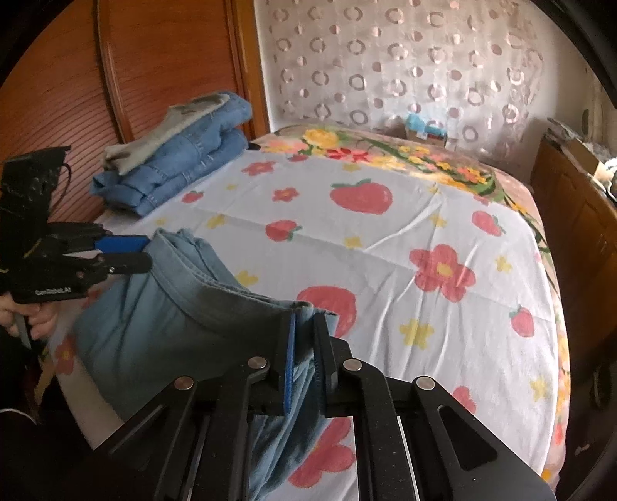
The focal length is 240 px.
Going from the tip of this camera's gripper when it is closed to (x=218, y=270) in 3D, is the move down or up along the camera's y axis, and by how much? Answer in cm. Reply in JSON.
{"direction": "up", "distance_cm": 2.3}

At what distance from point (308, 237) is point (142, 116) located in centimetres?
90.4

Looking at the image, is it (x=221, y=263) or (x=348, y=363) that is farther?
(x=221, y=263)

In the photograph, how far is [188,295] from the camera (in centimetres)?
16.6

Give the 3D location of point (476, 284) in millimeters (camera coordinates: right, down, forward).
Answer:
(162, 26, 177)

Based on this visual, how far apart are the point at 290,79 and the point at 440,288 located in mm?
2203

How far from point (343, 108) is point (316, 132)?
0.80 m

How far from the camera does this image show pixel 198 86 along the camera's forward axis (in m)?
0.80

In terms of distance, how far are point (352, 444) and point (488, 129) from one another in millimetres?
2036

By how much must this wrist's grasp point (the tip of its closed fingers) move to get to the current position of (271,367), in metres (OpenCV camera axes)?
(-0.012, 0.004, -0.051)

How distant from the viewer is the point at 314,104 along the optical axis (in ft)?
5.88

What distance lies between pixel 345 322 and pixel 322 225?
114mm

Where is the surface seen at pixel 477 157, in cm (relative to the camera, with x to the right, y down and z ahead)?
(136.5, -77.0, 136.8)

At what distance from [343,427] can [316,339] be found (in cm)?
7.4

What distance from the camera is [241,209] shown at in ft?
0.92

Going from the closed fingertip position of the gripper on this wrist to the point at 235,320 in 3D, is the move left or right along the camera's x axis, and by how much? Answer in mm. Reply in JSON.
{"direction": "left", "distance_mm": 45}

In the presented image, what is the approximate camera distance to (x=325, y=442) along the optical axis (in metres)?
0.11

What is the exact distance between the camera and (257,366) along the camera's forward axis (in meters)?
0.08

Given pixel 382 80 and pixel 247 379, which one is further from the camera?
pixel 382 80

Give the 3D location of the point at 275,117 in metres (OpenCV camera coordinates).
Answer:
(-0.262, -1.359, 2.042)

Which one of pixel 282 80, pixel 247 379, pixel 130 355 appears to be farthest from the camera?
pixel 282 80

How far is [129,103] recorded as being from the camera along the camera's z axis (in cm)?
56.2

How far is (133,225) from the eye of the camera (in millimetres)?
284

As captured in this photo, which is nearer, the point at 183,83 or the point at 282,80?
the point at 183,83

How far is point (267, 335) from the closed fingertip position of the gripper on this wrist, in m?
0.03

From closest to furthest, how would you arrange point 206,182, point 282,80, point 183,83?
point 206,182 → point 183,83 → point 282,80

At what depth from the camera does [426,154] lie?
1.00 meters
